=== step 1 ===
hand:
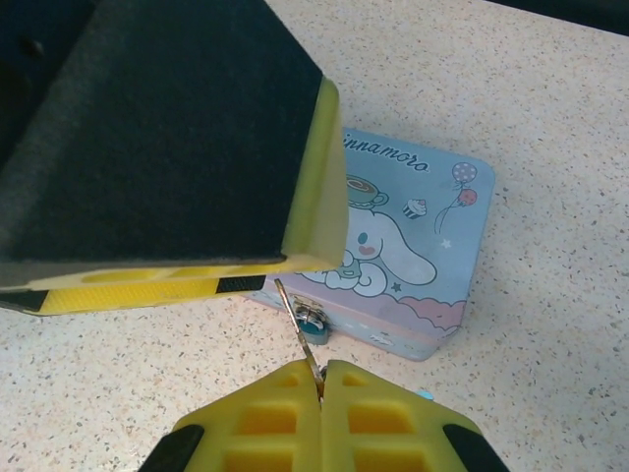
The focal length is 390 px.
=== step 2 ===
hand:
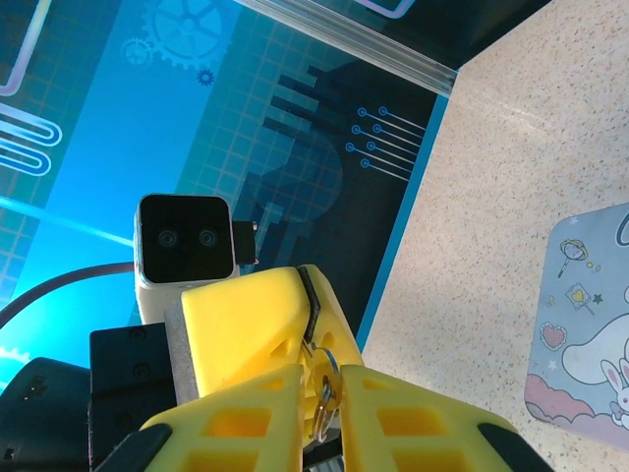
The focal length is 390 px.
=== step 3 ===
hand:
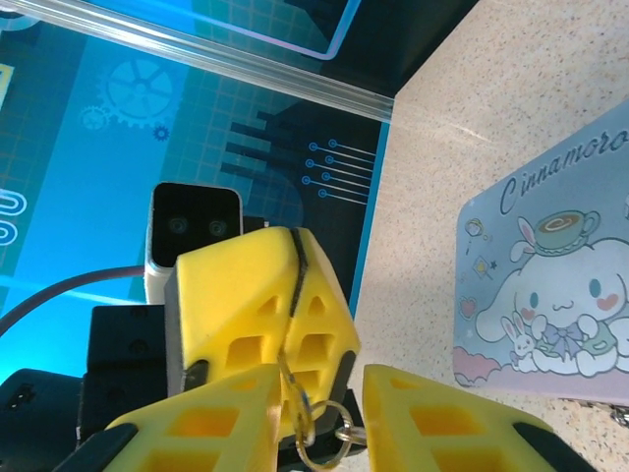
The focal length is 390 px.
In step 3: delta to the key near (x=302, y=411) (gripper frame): left: 1 cm, down: 2 cm, forward: 1 cm
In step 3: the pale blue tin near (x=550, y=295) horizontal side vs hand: right
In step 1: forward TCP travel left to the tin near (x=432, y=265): 13 cm
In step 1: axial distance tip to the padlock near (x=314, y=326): 14 cm
